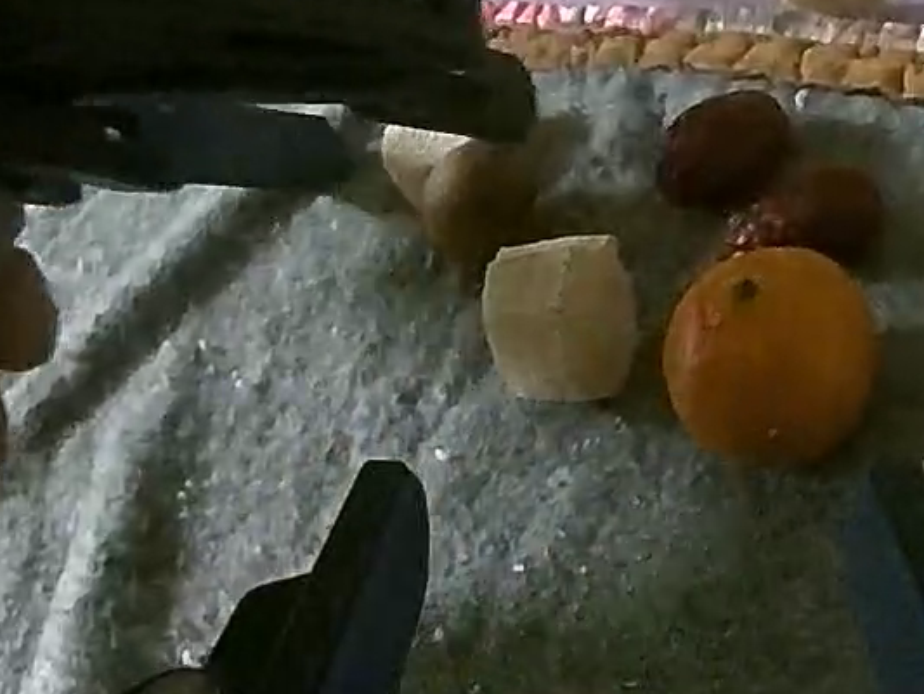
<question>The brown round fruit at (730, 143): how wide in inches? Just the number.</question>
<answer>1.0</answer>
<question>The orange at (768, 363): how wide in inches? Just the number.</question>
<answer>1.3</answer>
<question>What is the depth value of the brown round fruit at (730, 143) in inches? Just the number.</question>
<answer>8.3</answer>
